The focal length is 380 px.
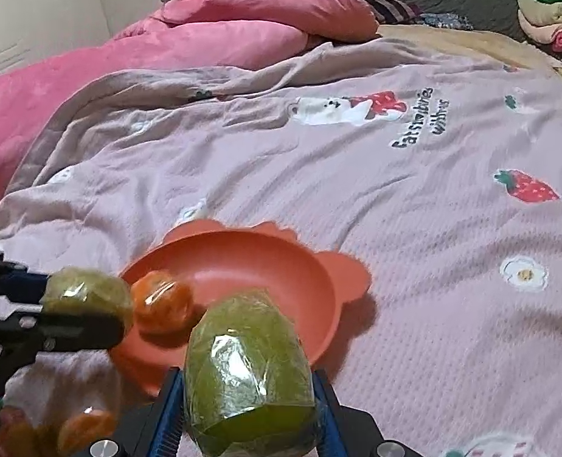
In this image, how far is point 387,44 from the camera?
0.667 m

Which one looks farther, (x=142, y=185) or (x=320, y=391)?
(x=142, y=185)

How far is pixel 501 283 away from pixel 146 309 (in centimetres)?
22.2

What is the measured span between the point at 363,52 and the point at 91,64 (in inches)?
18.37

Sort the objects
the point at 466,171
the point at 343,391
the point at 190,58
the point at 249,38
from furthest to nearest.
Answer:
1. the point at 249,38
2. the point at 190,58
3. the point at 466,171
4. the point at 343,391

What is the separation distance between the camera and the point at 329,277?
212 millimetres

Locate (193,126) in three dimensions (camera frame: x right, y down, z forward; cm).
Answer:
(-11.4, -14.0, 48.0)

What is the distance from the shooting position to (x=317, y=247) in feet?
0.866

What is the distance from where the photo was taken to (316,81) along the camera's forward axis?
594mm

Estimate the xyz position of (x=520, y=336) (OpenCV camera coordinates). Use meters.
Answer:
(0.138, 0.055, 0.175)

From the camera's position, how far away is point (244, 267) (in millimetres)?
252

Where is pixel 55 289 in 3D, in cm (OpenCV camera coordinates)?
(-10.8, 2.6, 15.4)

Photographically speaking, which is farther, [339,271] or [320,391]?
[339,271]

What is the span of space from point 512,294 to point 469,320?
0.038m

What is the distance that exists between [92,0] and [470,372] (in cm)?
310.1

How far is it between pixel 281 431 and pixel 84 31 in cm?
298.9

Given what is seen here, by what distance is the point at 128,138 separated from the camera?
0.461 metres

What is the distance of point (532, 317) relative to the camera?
0.178 meters

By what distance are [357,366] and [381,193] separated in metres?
0.163

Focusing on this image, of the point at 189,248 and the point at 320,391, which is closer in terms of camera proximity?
the point at 320,391

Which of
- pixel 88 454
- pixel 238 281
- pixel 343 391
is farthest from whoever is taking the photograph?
pixel 238 281

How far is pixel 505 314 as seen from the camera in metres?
0.186

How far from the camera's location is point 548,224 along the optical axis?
0.238 m
